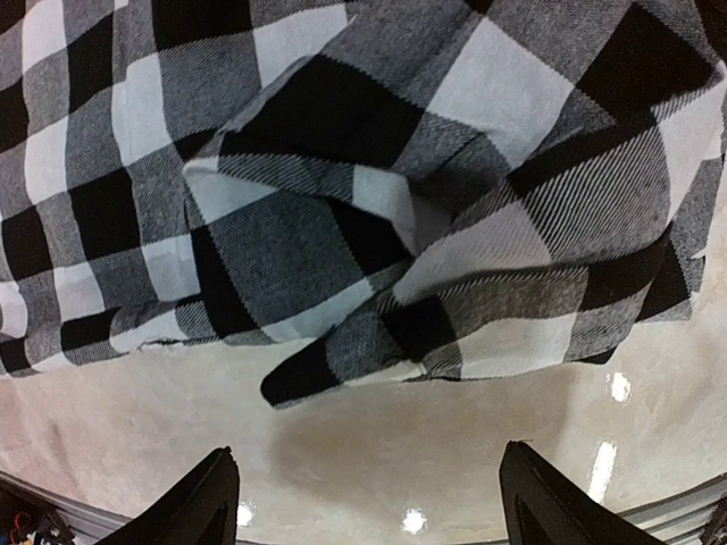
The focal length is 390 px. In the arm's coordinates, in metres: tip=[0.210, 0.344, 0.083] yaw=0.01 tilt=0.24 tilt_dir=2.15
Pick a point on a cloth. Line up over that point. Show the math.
Cloth: pixel (458, 190)
Going straight down, the gripper lands at: (389, 357)
Gap right in the image ≈ 0.024 m
Gap up in the image ≈ 0.070 m
Image right, in the arm's axes = (cos(yaw), sin(yaw)) = (cos(0.01), sin(0.01)) = (1.000, 0.010)
Image up, in the arm's axes = (-sin(yaw), cos(yaw)) = (-0.010, 1.000)
Move = gap right × image right + gap up × image up = 0.024 × (1.000, 0.010) + 0.070 × (-0.010, 1.000) = (0.023, 0.070) m
New position = tip + move = (0.210, 0.344) + (0.023, 0.070) = (0.233, 0.414) m
Length of the move = √(0.023² + 0.070²) = 0.074 m
Already lined up (within 0.02 m)? 0.074 ≥ 0.02, so no
